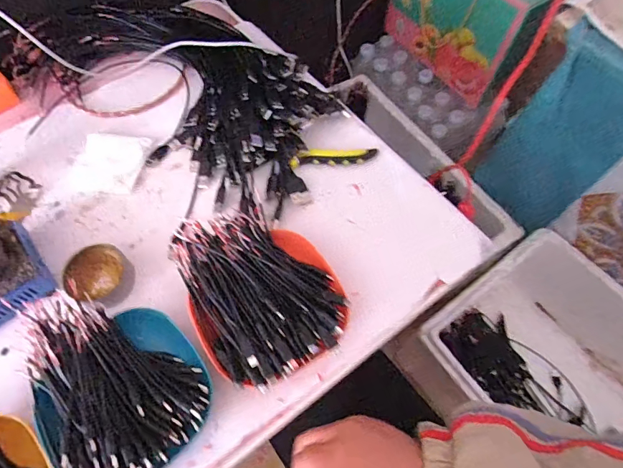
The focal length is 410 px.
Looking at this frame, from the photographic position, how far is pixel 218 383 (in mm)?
384

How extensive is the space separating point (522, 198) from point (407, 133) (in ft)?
0.85

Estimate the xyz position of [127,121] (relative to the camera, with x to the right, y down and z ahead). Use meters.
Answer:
(-0.240, -0.146, 0.523)

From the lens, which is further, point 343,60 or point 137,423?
point 343,60

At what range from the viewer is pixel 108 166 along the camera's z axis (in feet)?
1.59

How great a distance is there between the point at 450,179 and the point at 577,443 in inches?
22.83

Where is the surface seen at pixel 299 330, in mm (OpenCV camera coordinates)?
(-12, 87, 366)

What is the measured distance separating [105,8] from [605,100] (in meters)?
0.71

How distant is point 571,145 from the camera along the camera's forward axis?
0.66 metres

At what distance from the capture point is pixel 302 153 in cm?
48.1

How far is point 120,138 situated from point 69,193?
0.299 ft

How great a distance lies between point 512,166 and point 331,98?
427 mm

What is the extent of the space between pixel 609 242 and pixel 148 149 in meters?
0.75

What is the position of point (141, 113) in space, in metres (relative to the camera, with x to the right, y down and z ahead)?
(-0.226, -0.159, 0.532)

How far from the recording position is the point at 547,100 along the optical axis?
2.122 feet

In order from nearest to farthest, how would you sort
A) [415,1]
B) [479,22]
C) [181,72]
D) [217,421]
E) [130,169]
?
[217,421]
[130,169]
[181,72]
[479,22]
[415,1]

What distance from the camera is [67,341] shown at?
348mm

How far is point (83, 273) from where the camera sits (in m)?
0.41

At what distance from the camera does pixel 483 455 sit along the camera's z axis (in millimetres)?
347

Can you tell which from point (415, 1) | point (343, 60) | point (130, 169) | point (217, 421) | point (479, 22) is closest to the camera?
point (217, 421)

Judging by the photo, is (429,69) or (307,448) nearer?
(307,448)

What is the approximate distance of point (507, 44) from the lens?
2.675 ft

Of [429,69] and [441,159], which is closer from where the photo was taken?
[441,159]
